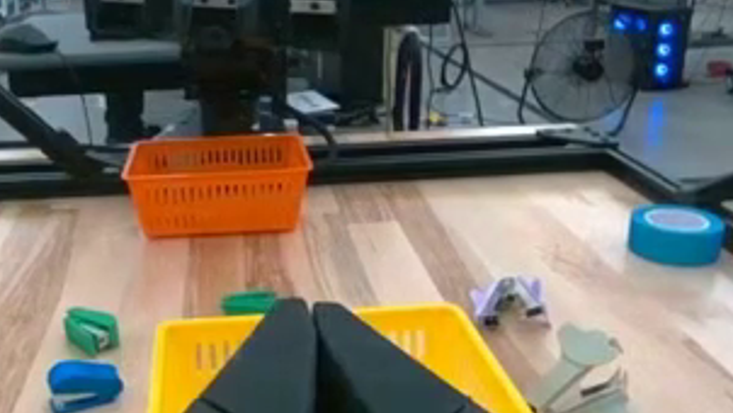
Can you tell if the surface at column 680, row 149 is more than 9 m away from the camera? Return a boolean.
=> False
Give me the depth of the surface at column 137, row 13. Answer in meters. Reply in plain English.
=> The estimated depth of the surface at column 137, row 13 from the camera is 0.557 m.
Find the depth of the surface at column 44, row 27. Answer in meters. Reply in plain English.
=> The z-distance from the camera to the surface at column 44, row 27 is 1.270 m.
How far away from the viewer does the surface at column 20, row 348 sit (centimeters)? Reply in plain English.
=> The distance from the camera to the surface at column 20, row 348 is 46.1 cm.
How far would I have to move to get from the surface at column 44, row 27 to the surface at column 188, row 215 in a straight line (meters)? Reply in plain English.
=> The segment joining the surface at column 44, row 27 and the surface at column 188, row 215 has a length of 0.822 m.
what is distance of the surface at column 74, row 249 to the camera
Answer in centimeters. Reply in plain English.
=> Seen from the camera, the surface at column 74, row 249 lies at a depth of 61.0 cm.
